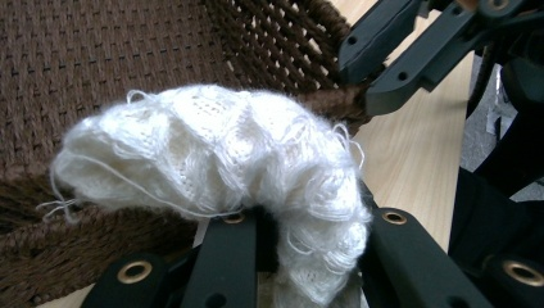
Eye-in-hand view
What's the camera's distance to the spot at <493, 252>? About 11.5 inches.
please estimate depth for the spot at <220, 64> It's about 10.6 inches away.
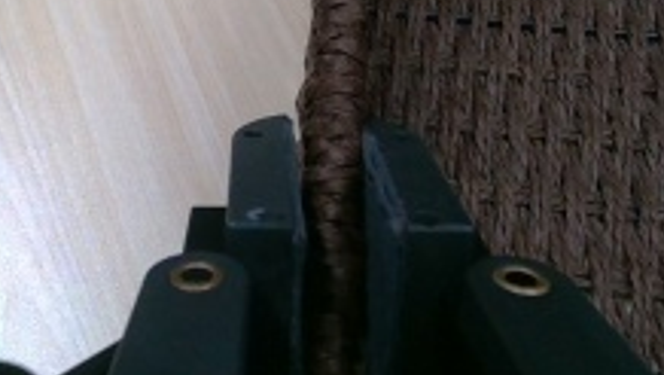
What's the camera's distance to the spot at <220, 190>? About 8.5 inches.
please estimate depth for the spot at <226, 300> It's about 2.7 inches away.
